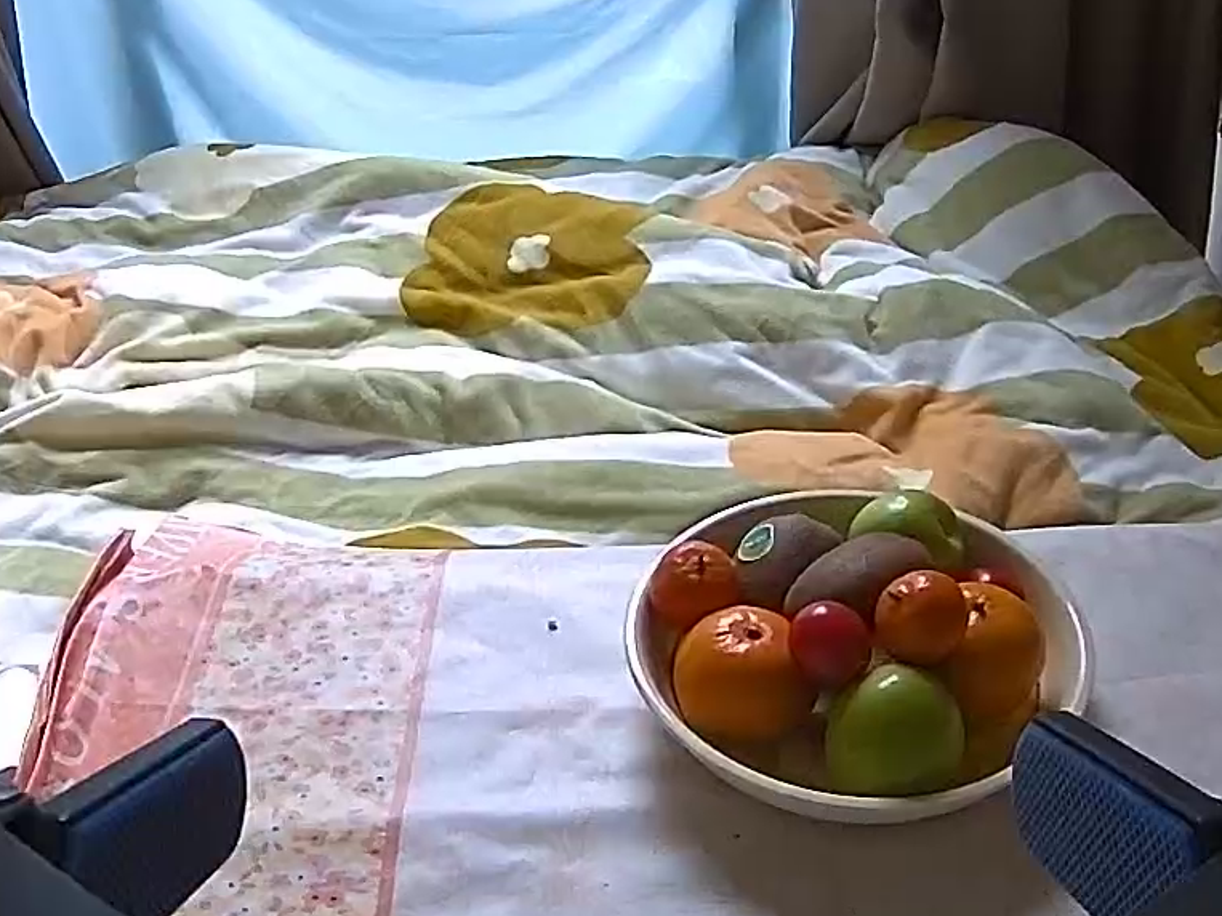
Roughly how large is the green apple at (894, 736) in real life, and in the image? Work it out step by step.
Physical span ≈ 5.0 cm
Edges: (894, 662), (894, 795)
Span in the image = 795 - 662 = 133 px
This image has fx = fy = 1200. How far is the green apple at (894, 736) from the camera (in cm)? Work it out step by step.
Depth = focal length * physical span / span in the image = 1200 * 5.0 / 133 = 45.1 cm
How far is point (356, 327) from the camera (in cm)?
113.7
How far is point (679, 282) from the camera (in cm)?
109.9
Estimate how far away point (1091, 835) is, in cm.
11.1
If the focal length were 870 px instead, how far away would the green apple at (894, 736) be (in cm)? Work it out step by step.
Depth = focal length * physical span / span in the image = 870 * 5.0 / 133 = 32.7 cm
